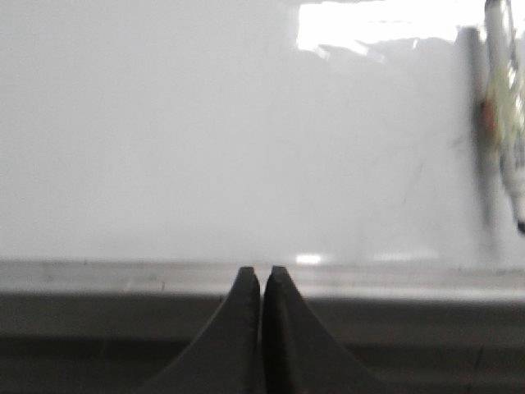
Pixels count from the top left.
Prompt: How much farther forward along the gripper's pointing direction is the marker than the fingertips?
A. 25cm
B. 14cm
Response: B

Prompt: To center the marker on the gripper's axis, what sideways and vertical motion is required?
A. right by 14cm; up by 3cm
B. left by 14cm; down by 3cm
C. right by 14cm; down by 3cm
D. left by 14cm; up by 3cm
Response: A

